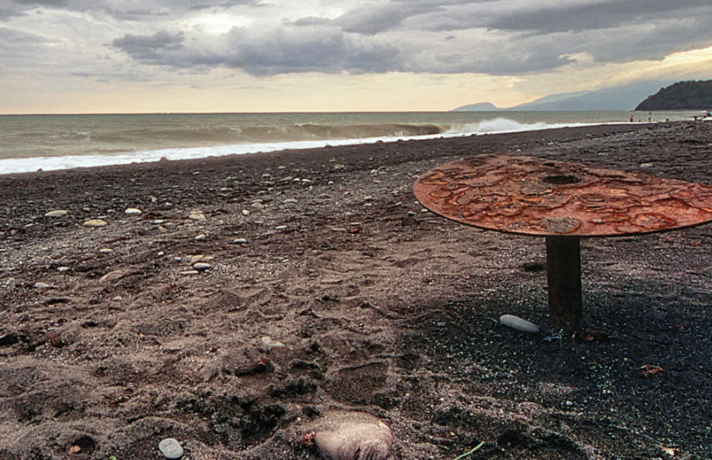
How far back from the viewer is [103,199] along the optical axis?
9.22 meters

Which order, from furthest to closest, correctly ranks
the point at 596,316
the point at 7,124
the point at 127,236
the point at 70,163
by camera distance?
1. the point at 7,124
2. the point at 70,163
3. the point at 127,236
4. the point at 596,316

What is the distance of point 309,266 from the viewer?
17.4 feet

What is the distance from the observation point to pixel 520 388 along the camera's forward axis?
321 centimetres

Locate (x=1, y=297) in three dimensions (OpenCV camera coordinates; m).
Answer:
(-2.83, 0.57, 4.17)

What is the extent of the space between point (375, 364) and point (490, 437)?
2.55 ft

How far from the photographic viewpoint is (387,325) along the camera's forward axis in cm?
394

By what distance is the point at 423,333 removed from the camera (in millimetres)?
3845

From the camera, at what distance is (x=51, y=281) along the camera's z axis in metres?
4.64

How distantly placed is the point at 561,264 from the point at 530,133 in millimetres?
31772

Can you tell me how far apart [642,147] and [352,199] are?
11.5 m

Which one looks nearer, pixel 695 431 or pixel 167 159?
pixel 695 431

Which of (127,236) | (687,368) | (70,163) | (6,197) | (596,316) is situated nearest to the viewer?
(687,368)

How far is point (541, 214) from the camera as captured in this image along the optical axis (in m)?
3.44

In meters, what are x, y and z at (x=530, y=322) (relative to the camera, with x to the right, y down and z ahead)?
(0.95, 0.52, 3.99)

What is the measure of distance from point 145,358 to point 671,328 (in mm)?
3025

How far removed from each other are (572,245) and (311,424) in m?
1.86

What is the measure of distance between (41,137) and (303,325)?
32.4m

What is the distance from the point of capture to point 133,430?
99.8 inches

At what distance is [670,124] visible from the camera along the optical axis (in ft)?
115

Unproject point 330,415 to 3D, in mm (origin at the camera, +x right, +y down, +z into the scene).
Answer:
(-163, 824, 2807)
